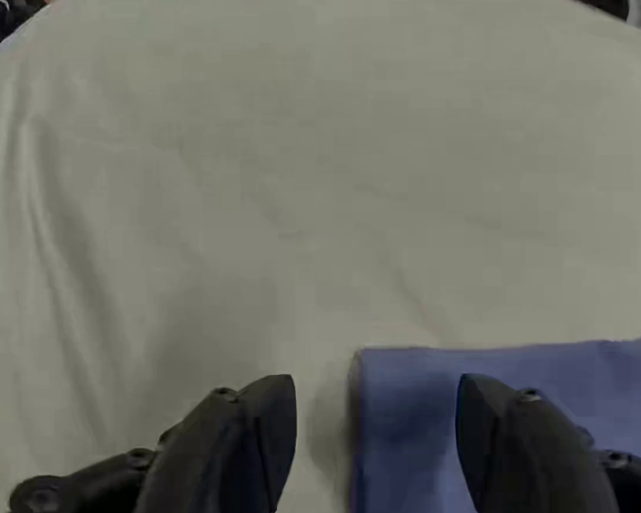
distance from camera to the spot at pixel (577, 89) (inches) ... 9
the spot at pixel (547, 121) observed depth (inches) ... 8
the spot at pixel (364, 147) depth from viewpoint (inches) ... 8
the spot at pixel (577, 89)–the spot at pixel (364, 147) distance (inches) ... 10
